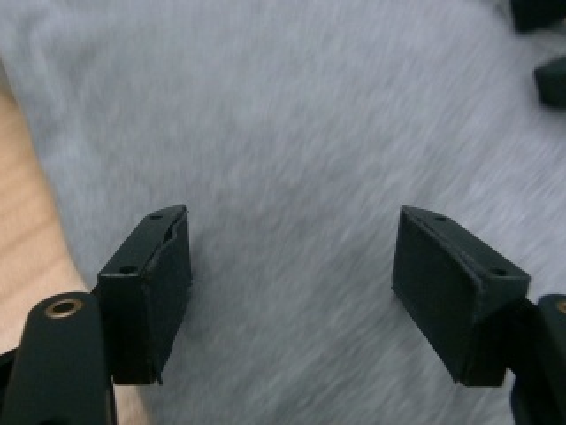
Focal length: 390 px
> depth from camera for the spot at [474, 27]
17.8 cm.
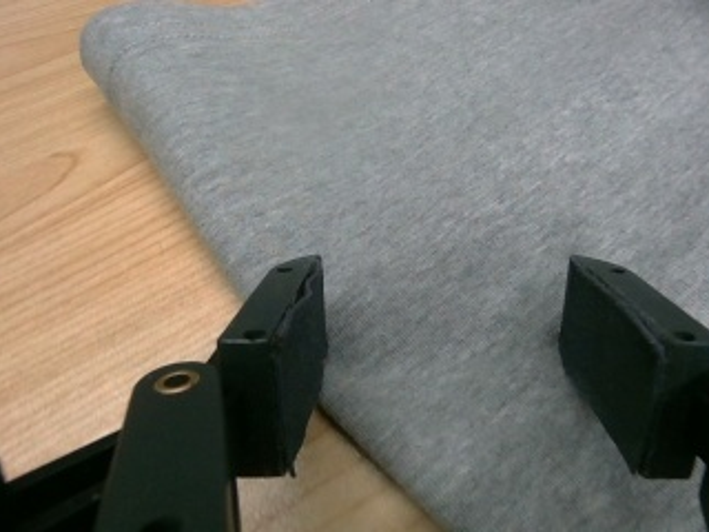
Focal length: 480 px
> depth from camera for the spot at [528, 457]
8.1 cm.
